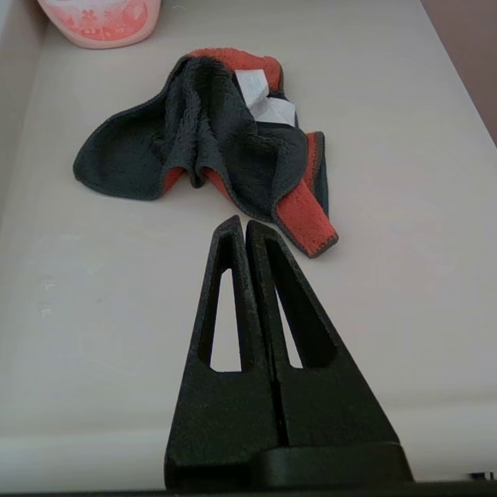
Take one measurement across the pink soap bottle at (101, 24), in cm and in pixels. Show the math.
Real span ≈ 8.6 cm
Opposite edges: (54, 24), (154, 24)
Span in pixels = 154 − 54 = 100 px
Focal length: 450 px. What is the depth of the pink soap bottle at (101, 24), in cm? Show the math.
Depth = focal length × real span ÷ span in pixels = 450 × 8.6 ÷ 100 = 38.7 cm
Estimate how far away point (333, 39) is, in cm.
40.1
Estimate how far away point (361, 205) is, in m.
0.31
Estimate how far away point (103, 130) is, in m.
0.32
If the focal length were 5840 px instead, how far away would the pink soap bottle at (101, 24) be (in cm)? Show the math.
Depth = focal length × real span ÷ span in pixels = 5840 × 8.6 ÷ 100 = 502.2 cm
